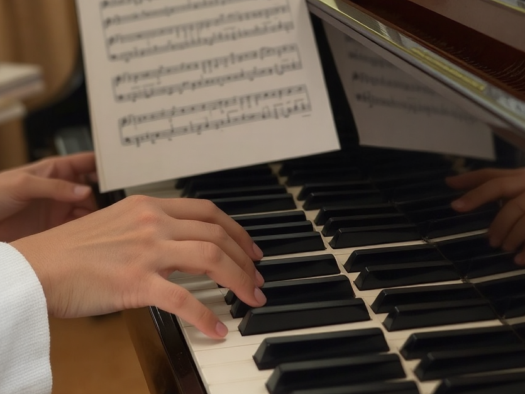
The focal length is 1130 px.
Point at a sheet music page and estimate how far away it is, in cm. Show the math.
Location: (201, 62)
Endpoints: (85, 72), (315, 53)
Size in pixels = sqrt((315 - 85)^2 + (72 - 53)^2) = 231 px
Physical size: about 20.3 cm
Depth = focal length * physical size / size in pixels = 1130 * 20.3 / 231 = 99.3 cm
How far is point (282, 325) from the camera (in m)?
0.807
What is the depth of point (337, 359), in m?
0.760
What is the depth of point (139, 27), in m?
1.007
